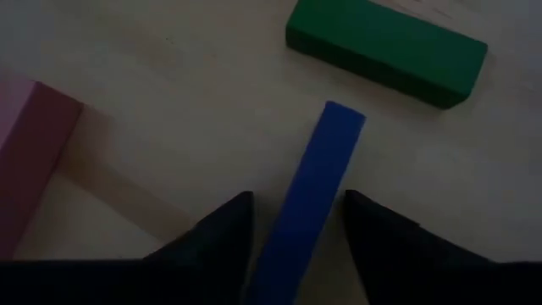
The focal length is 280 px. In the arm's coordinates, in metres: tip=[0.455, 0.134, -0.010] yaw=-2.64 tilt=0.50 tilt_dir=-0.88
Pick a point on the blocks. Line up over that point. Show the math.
Blocks: pixel (385, 51)
Spot straight below the gripper: (300, 200)
Error right in the image ≈ 0.031 m
Error up in the image ≈ 0.055 m
Image right, in the arm's axes = (cos(yaw), sin(yaw)) = (cos(-2.64), sin(-2.64)) = (-0.877, -0.481)
Image up, in the arm's axes = (-sin(yaw), cos(yaw)) = (0.481, -0.877)
Move = error right · image right + error up · image up = 0.031 · (-0.877, -0.481) + 0.055 · (0.481, -0.877) = (-0.001, -0.063) m
New position = tip + move = (0.455, 0.134) + (-0.001, -0.063) = (0.454, 0.071) m
Distance to move = √((-0.001)² + (-0.063)²) = 0.063 m
Lined up to begin with (within 0.02 m)? 0.063 ≥ 0.02, so no
